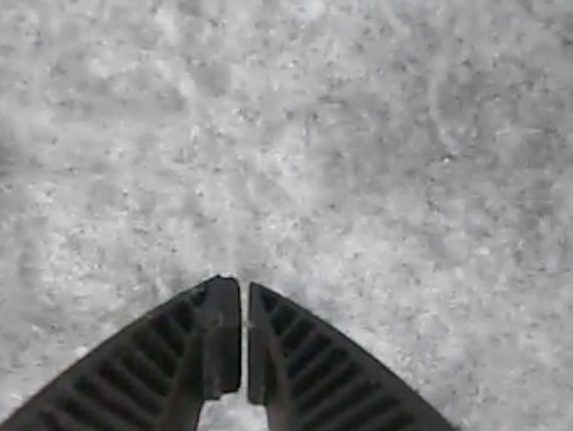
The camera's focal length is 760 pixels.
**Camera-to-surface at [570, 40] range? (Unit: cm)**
14cm

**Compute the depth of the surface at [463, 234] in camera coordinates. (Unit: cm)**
15cm

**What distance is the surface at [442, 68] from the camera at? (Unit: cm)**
14cm

